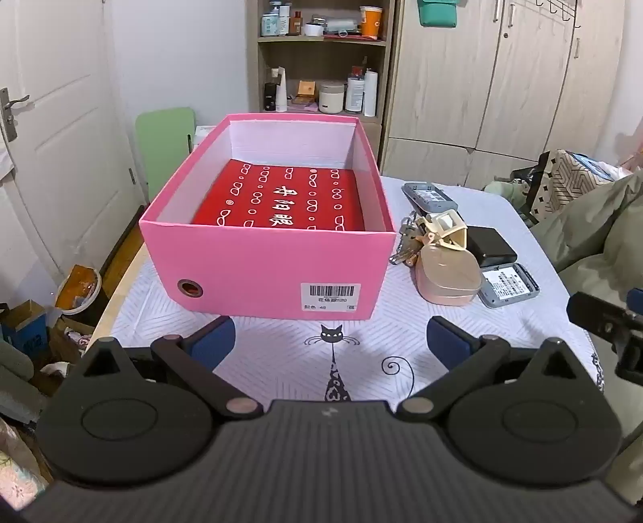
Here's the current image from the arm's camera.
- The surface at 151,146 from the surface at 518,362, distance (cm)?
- Close to 195.9 cm.
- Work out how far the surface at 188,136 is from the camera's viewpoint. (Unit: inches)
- The camera is 59.0 in from the surface at 188,136.
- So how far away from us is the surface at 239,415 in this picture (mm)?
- Approximately 56 mm.
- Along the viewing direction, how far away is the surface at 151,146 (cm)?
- Close to 153.3 cm.
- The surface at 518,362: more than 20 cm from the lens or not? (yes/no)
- no
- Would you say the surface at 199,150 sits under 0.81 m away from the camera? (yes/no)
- yes
